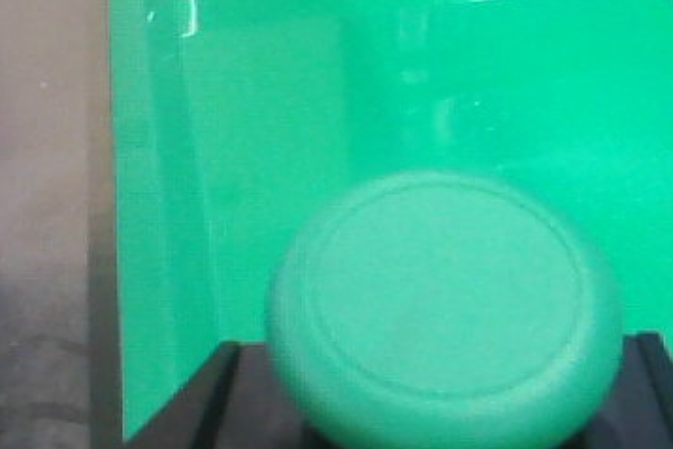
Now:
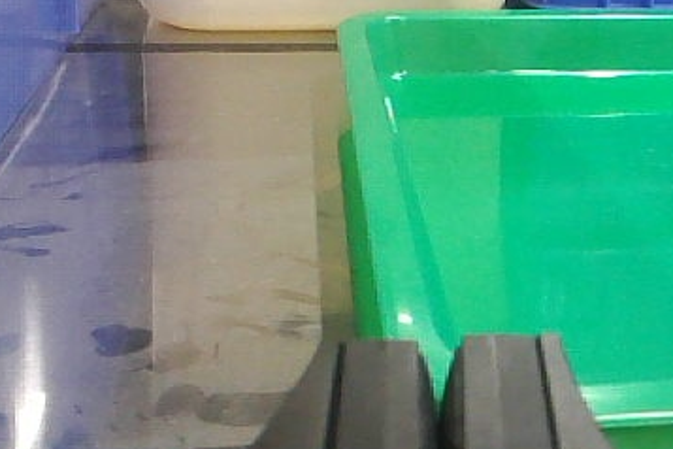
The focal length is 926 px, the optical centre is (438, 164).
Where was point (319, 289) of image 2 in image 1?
[88, 395]
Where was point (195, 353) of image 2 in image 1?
out of view
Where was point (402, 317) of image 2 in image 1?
out of view
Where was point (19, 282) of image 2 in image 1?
out of view
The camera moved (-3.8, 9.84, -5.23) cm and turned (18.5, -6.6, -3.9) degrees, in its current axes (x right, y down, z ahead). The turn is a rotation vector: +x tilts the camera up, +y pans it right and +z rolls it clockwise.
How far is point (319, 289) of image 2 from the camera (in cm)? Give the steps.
Same point in image 1: (88, 395)
Lens distortion: small
Without the rotation = (88, 395) rotated by (-18.5, 6.6, 3.9) degrees = (139, 711)
Disparity in y = 711 - 289 = 422 px
Pixels from centre = 711 - 164 = 547 px
Depth = (focal length · move down - pixels from centre · move ahead) / disparity = (926 · 9.84 - 547 · (-5.23)) / 422 = (9111.84 - (-2860.81)) / 422 = 11972.65 / 422 = 28.4 cm
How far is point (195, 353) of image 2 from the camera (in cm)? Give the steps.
Same point in image 1: out of view, so can't triangulate
Depth by eye ≈ 25.4 cm
